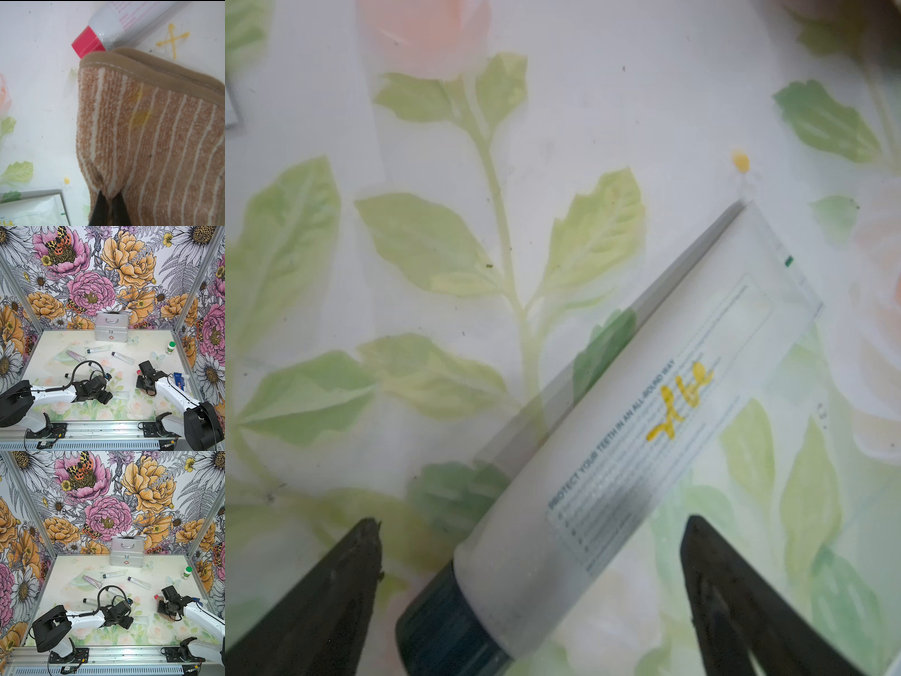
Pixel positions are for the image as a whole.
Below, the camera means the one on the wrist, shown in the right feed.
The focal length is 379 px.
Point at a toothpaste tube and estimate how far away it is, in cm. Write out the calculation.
Location: (639, 421)
Edge pixels: (561, 423), (656, 504)
Span in pixels = √((656 − 561)² + (504 − 423)²) = 125 px
Physical span ≈ 4.0 cm
Depth = focal length × physical span ÷ span in pixels = 379 × 4.0 ÷ 125 = 12.1 cm
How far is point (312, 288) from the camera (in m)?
0.11
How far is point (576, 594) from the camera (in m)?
0.11
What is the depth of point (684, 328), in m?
0.13
